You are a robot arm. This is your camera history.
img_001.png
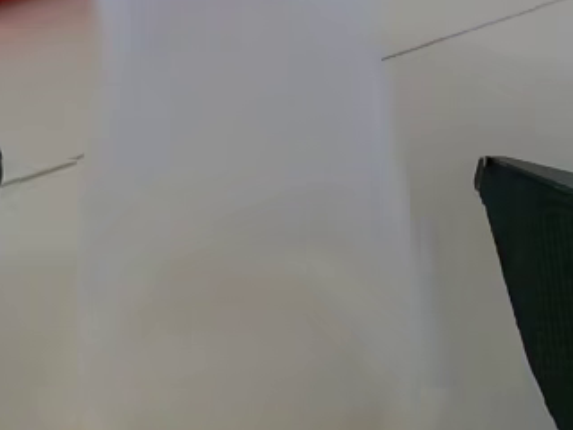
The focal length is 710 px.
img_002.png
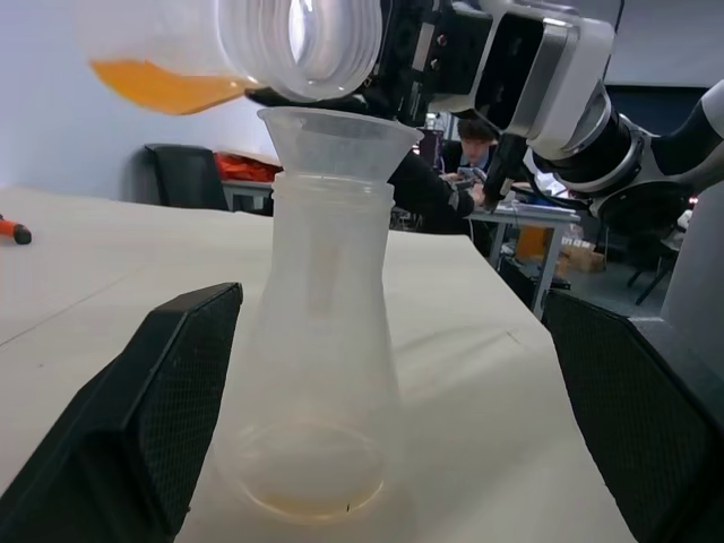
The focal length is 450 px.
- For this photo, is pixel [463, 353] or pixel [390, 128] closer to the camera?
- pixel [390, 128]
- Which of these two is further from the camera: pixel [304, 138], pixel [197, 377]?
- pixel [304, 138]
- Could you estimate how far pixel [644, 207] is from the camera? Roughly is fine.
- 34 centimetres
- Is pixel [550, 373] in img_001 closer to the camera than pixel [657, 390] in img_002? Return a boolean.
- false
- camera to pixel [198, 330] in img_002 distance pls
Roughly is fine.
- 7 centimetres
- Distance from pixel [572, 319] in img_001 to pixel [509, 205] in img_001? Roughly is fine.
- 2 centimetres
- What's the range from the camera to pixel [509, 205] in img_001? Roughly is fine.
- 10 centimetres
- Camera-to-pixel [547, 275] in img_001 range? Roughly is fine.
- 9 centimetres
